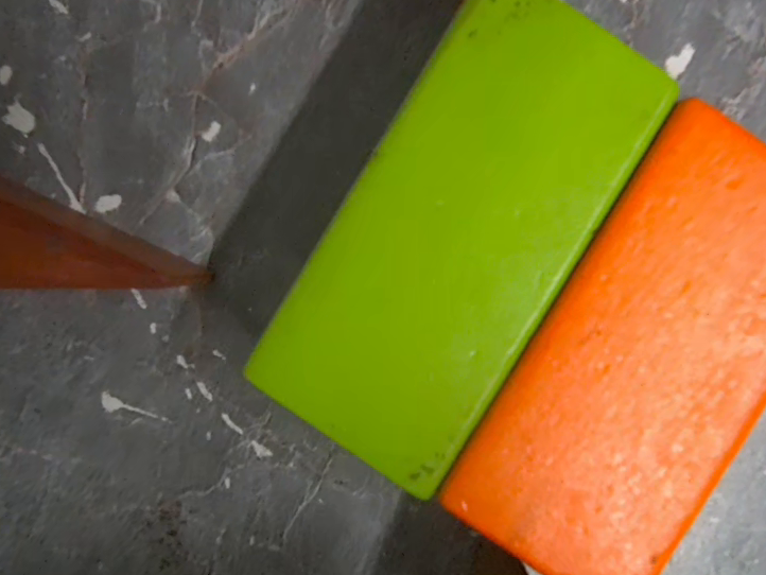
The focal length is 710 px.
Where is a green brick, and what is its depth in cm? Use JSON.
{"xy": [493, 177], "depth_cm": 8.9}
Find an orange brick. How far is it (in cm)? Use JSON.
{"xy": [720, 262], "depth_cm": 8.8}
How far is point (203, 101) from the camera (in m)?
0.119
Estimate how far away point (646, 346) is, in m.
0.088
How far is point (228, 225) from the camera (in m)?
0.119
